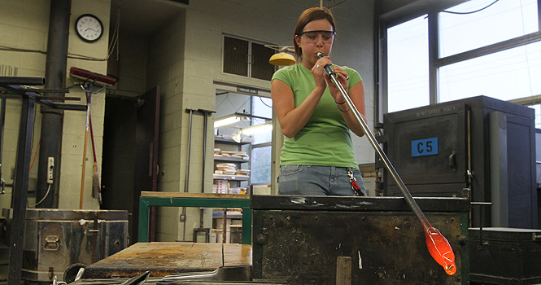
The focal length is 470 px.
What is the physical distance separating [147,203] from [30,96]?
1797mm

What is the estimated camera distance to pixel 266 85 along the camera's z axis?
260 inches

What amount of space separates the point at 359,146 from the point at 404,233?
620 cm

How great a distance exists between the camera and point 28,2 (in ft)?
17.0

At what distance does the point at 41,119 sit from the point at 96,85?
27.9 inches

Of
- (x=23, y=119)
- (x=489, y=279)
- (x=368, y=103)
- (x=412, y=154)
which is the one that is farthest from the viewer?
(x=368, y=103)

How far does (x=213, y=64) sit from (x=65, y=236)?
3.27m

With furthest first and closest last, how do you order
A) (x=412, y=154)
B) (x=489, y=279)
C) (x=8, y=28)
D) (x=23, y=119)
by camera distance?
(x=8, y=28)
(x=412, y=154)
(x=23, y=119)
(x=489, y=279)

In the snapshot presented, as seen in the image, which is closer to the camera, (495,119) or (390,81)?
(495,119)

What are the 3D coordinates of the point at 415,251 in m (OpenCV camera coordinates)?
(0.31, 0.23, 1.01)

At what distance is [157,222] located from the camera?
6262 mm

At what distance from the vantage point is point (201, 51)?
607 cm

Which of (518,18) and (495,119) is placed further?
(518,18)

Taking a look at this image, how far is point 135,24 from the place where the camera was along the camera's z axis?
6656 mm

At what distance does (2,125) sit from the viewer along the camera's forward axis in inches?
177

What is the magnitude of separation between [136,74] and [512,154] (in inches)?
206

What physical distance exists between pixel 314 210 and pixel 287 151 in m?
0.42

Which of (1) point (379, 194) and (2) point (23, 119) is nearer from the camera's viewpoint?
(2) point (23, 119)

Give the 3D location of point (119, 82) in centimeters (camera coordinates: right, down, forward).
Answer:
(-220, -87, 679)

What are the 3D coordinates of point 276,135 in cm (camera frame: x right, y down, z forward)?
(8, -10, 655)

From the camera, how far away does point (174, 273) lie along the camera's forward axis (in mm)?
1057

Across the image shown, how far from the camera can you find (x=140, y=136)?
665 centimetres

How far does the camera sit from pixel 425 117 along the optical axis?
13.4 feet
